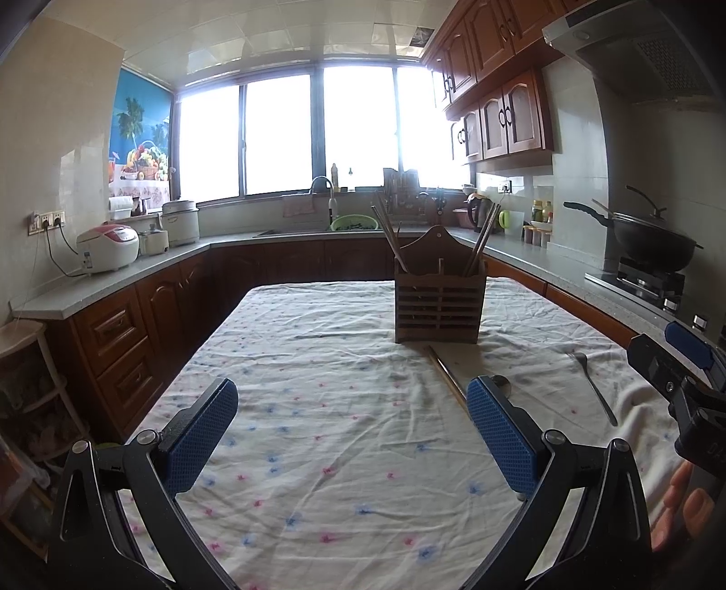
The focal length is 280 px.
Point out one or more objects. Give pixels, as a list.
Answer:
- fork [595, 386]

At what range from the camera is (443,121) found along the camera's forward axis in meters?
1.868

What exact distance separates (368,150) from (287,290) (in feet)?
5.971

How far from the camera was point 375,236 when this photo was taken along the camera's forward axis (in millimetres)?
1558

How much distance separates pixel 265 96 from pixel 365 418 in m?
2.593

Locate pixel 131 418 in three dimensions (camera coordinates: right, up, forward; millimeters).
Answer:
(-845, -468, 765)

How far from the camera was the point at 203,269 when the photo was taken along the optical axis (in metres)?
1.483

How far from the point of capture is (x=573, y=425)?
0.723ft

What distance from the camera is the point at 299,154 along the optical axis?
2.090 m

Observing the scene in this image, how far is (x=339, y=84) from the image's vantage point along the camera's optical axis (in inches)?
74.24

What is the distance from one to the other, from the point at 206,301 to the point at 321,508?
158.0 centimetres

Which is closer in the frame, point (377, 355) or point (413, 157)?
point (377, 355)

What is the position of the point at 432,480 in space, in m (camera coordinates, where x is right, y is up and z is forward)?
(0.073, -0.161, 0.202)

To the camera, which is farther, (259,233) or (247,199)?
(247,199)

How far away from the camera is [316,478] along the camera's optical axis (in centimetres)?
21.1

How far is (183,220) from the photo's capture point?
1.540 meters

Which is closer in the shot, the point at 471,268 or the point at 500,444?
the point at 500,444

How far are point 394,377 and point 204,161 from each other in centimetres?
253.8
